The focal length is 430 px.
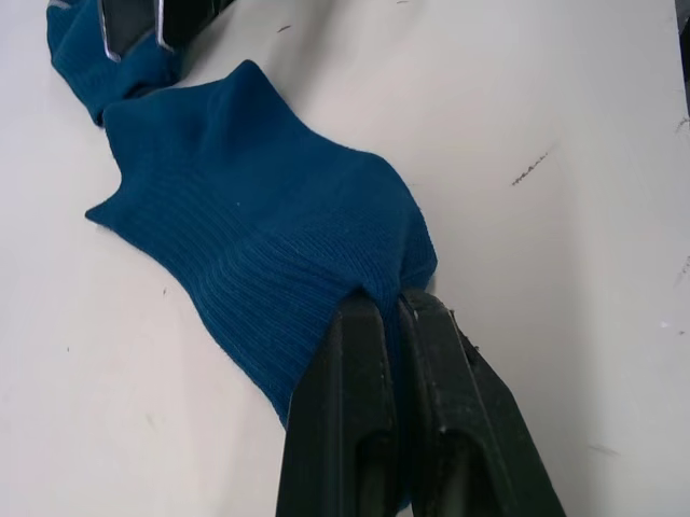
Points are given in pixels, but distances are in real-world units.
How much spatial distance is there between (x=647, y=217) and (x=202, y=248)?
139 millimetres

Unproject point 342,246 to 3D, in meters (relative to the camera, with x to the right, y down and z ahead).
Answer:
(0.000, -0.002, 0.106)

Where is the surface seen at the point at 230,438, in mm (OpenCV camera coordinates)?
(-33, 53, 123)

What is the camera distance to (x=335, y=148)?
0.160m

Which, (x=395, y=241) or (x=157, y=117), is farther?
(x=157, y=117)

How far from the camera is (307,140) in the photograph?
16.7 cm

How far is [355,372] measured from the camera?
0.064 m

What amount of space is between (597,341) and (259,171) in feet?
0.405

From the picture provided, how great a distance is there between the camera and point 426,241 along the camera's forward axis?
0.388 feet

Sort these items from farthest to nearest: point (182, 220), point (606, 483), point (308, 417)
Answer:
point (182, 220)
point (606, 483)
point (308, 417)

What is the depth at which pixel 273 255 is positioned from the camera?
119 mm

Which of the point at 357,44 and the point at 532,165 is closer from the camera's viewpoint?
the point at 532,165

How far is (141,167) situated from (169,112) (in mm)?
27

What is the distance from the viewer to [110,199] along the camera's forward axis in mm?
185

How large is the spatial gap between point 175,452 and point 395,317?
0.289 ft

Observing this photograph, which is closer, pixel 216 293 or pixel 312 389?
pixel 312 389

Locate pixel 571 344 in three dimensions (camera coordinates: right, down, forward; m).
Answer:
(0.058, 0.023, 0.108)

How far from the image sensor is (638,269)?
0.365 feet

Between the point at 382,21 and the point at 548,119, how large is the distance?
0.097 metres

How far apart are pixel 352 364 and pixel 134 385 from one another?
11.0cm

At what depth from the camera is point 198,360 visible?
0.137m

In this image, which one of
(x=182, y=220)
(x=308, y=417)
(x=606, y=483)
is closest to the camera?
(x=308, y=417)

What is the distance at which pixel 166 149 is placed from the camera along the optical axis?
0.182 m
